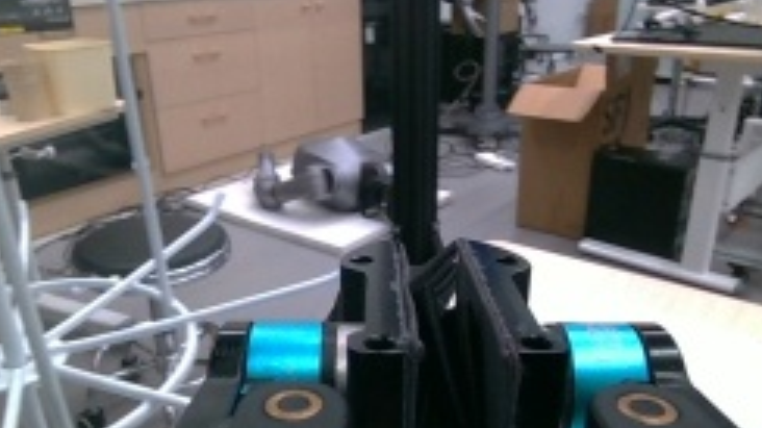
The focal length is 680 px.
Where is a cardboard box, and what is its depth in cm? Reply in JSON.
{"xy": [579, 107], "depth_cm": 215.7}
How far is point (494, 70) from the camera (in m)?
3.543
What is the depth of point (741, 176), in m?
1.991
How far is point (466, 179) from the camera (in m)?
3.052
